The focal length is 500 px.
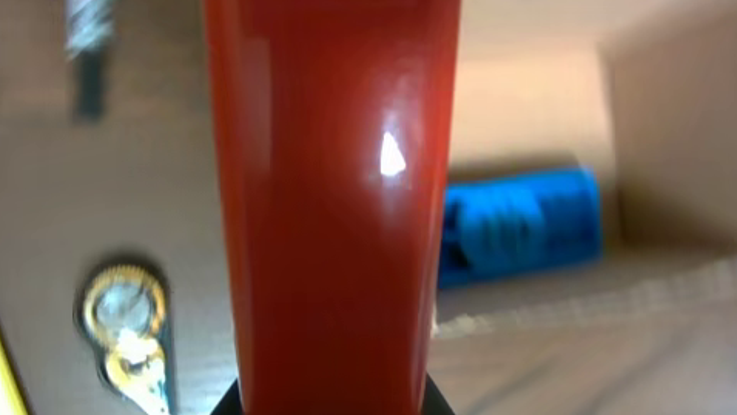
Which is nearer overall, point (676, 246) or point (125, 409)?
point (125, 409)

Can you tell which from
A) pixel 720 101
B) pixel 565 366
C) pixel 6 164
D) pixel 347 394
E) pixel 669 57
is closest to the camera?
pixel 347 394

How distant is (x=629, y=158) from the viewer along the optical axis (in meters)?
0.324

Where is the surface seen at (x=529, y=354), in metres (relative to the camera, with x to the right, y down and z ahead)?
(0.101, 0.093, 0.323)

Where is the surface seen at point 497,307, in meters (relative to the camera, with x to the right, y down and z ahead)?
(0.055, 0.043, 0.221)

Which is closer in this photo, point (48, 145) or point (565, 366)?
point (48, 145)

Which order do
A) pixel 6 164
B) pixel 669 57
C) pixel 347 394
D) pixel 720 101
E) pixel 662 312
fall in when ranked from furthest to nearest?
pixel 662 312 → pixel 669 57 → pixel 720 101 → pixel 6 164 → pixel 347 394

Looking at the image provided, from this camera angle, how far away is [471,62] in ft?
1.028

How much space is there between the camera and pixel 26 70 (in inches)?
9.50

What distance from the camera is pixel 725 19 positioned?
0.851 ft

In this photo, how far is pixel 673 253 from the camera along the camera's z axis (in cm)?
28.7

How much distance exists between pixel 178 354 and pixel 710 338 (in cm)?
35.4

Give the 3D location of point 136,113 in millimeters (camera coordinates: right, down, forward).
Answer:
(-123, -50, 257)

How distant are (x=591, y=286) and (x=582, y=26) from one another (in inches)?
5.95

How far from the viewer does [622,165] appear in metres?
0.330

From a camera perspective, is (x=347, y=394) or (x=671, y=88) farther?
(x=671, y=88)

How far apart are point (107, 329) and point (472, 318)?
178 mm

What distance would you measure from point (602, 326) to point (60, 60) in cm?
35.9

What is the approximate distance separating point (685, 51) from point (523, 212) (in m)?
0.117

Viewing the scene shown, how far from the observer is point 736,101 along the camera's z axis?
0.261 metres

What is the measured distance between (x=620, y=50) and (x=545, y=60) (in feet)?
0.139

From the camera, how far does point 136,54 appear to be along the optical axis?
0.844 ft

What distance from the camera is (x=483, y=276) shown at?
0.932 feet
